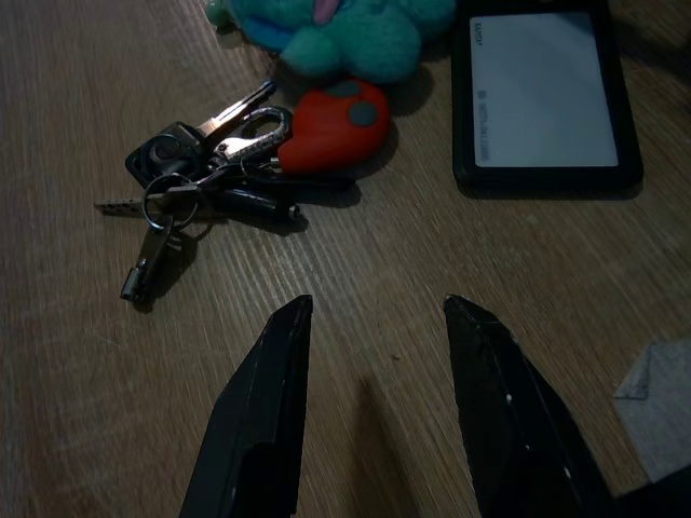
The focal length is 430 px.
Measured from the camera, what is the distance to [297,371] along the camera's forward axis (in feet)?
0.28

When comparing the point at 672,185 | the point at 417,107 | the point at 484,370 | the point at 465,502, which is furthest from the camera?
the point at 417,107

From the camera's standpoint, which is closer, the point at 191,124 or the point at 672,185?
the point at 672,185

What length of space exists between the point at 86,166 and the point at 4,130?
0.206ft

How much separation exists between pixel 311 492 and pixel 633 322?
0.403ft

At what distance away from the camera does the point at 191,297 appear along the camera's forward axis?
0.17 metres

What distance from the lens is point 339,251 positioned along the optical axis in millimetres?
172

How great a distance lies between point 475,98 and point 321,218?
82 millimetres

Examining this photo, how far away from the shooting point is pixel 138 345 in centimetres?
17.2

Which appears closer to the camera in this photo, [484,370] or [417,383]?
[484,370]

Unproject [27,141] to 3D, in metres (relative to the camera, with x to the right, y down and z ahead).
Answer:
(-0.166, -0.063, 0.221)

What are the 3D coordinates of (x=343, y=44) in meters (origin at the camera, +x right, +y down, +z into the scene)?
(-0.002, -0.088, 0.174)

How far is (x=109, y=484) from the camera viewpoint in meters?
0.15

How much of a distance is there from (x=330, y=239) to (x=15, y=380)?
0.461 feet

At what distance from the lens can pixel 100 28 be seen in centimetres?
24.4

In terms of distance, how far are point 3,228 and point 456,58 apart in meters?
0.22

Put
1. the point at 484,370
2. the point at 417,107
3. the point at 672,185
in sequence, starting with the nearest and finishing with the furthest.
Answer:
the point at 484,370 < the point at 672,185 < the point at 417,107

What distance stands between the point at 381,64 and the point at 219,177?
0.264 feet

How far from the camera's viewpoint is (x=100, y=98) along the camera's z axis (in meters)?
0.22

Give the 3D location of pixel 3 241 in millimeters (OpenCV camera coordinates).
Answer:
(-161, -11, 201)

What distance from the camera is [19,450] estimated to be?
16.4 cm

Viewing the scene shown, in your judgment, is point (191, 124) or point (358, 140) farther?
point (191, 124)

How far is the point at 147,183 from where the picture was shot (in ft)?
0.62
